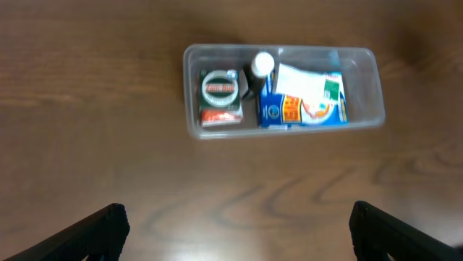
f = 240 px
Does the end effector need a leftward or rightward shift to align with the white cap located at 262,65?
Right.
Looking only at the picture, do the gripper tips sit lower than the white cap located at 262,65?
Yes.
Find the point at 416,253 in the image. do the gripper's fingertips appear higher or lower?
Higher.
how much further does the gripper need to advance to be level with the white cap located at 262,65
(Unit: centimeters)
Roughly 27.2 cm.
